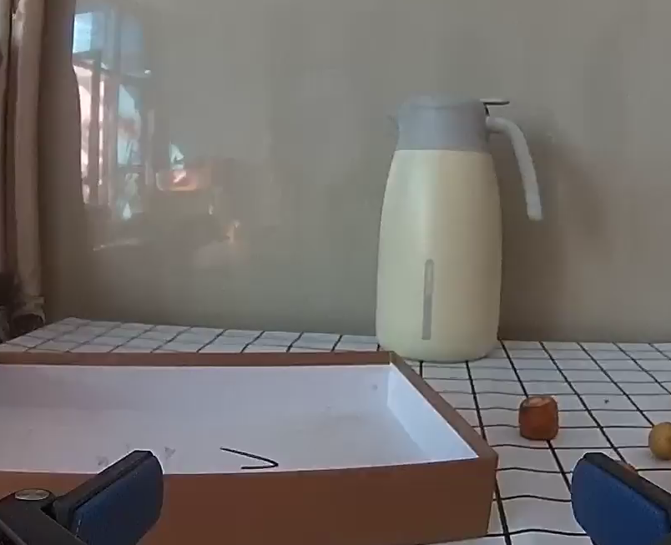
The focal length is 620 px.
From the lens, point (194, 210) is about 0.797 m away.
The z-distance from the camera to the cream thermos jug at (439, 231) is 0.612 m.
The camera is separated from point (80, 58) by 0.799 m.
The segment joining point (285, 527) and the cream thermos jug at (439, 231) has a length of 0.393 m.
